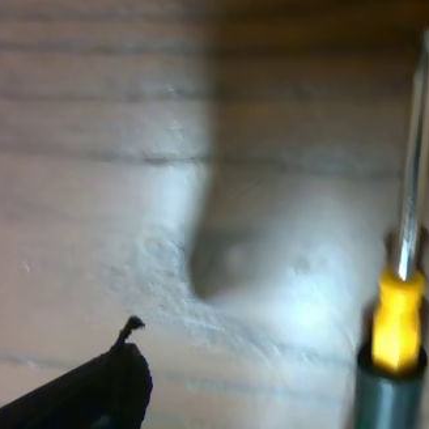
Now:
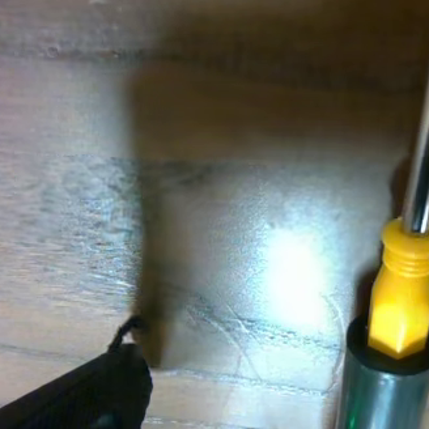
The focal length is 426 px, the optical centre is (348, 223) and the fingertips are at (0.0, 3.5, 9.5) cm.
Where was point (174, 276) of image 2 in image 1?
[225, 312]
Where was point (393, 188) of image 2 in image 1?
[386, 244]
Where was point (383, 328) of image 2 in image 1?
[382, 349]
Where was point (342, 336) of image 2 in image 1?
[353, 356]
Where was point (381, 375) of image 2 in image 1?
[381, 385]
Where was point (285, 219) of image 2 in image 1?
[307, 267]
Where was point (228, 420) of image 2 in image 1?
[264, 425]
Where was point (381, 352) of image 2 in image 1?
[381, 367]
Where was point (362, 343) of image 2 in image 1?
[368, 361]
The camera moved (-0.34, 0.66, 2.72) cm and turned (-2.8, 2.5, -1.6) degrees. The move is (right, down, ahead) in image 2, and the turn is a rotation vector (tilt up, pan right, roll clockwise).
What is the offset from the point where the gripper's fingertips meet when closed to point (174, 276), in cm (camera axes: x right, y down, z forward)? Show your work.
In image 1: (225, 312)
Lens distortion: small
Without the rotation = (225, 312) rotated by (2.8, -2.5, 1.6) degrees = (204, 288)
Shift in x = 204 − 174 = 30 px
Pixels from centre = 204 − 348 = -144 px
Depth = (focal length × move right − pixels from centre × move ahead) / shift = (426 × (-0.34) − (-144) × 2.72) / 30 = (-144.84 − (-391.68)) / 30 = 246.84 / 30 = 8.2 cm
Right of the camera = (x − centre x) × depth / focal length = (174 − 348) × 8.2 / 426 = -3.3 cm
Down from the camera = (y − centre y) × depth / focal length = (276 − 223) × 8.2 / 426 = 1.0 cm
Offset = (right, down, depth) − fingertips = (-3.3, 1.0, 8.2) − (0.0, 3.5, 9.5) = (-3.3, -2.5, -1.3) cm
Between the fingers? no
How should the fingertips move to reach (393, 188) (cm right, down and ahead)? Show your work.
In image 1: (386, 244)
Lens distortion: small
Without the rotation = (386, 244) rotated by (2.8, -2.5, 1.6) degrees = (367, 224)
Shift in y = 224 − 188 = 36 px
Pixels from centre = 224 − 223 = 1 px
Depth = (focal length × move down − pixels from centre × move ahead) / shift = (426 × 0.66 − 1 × 2.72) / 36 = (281.16 − 2.72) / 36 = 278.44 / 36 = 7.7 cm
Right of the camera = (x − centre x) × depth / focal length = (393 − 348) × 7.7 / 426 = 0.8 cm
Down from the camera = (y − centre y) × depth / focal length = (188 − 223) × 7.7 / 426 = -0.6 cm
Offset = (right, down, depth) − fingertips = (0.8, -0.6, 7.7) − (0.0, 3.5, 9.5) = (0.8, -4.1, -1.8) cm
Between the fingers? no
